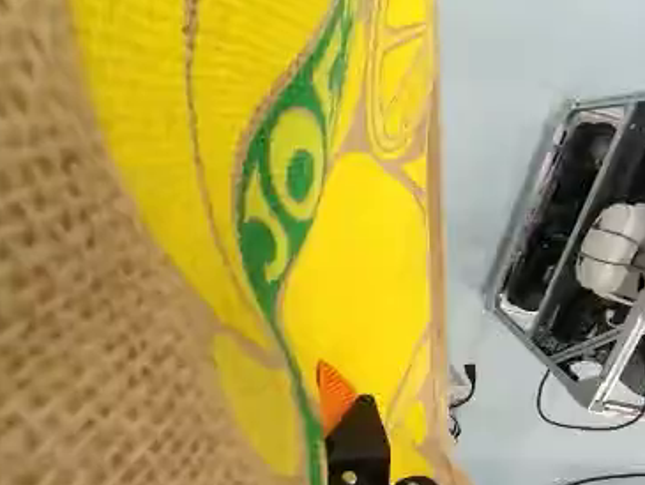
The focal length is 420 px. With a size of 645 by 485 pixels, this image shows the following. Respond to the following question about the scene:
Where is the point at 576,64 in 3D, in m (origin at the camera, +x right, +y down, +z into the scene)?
(0.625, -0.429, 1.127)

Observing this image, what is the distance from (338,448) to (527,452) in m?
1.582

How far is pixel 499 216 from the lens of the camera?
3.938 feet

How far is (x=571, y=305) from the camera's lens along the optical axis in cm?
89.1

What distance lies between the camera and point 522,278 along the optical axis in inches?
44.82

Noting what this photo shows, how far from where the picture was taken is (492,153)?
1.164m

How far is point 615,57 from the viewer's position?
44.33 inches

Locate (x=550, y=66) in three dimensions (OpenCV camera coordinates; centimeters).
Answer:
(55.9, -42.4, 112.5)

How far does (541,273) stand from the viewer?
3.624 ft

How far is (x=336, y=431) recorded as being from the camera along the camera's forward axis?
13.8cm

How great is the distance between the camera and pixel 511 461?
1391mm

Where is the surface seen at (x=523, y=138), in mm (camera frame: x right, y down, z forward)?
(521, -261, 1160)

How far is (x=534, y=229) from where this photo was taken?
44.59 inches

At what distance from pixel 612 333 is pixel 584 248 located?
17.8cm
